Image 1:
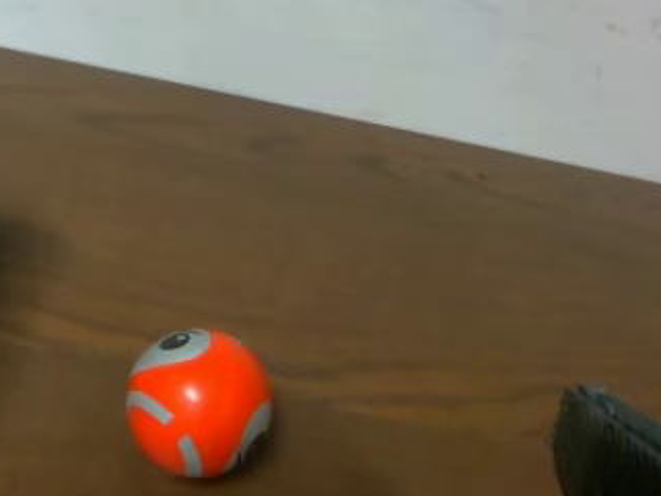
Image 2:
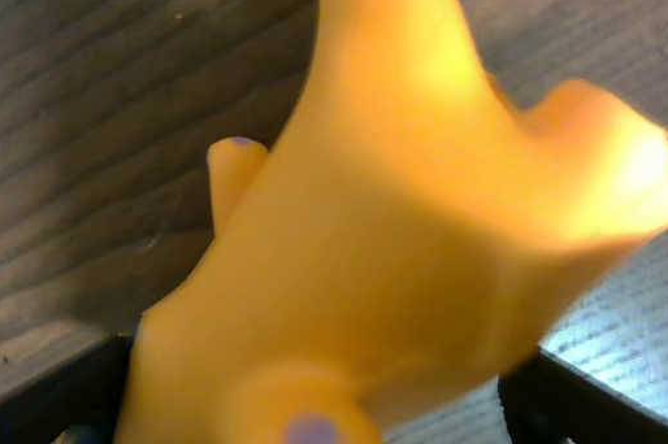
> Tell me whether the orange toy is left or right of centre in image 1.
left
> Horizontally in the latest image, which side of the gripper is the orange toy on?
right
